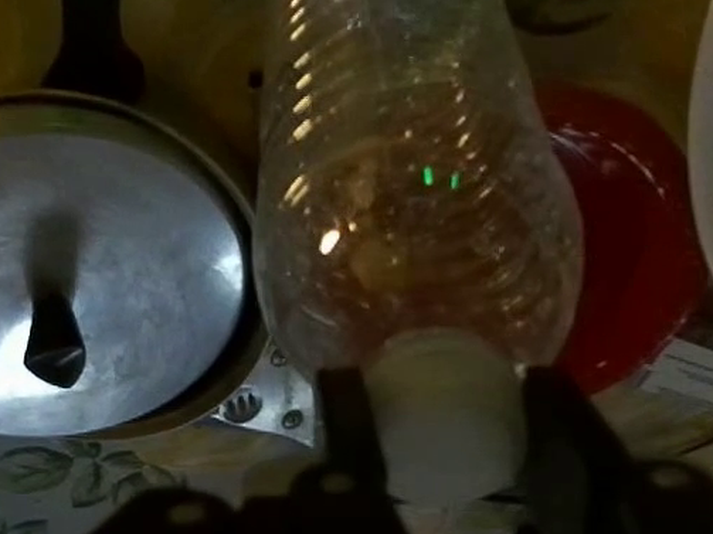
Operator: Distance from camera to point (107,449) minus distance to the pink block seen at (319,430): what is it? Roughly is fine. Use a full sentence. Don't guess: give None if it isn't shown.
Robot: None
Operator: Between point (502,68) and point (528,201), how far is it? Roughly is fine. Use a full sentence.
Robot: The segment joining point (528,201) and point (502,68) has a length of 4 cm.
Operator: Find the saucepan lid. Give the pixel, then the depth in cm. Don't guess: give None if it isn't shown.
Robot: (142,288), 38 cm
Operator: Range to point (444,472)? Roughly is fine. Use a full sentence.
Robot: Point (444,472) sits 16 cm from the camera.
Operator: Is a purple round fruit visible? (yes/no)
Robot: No.
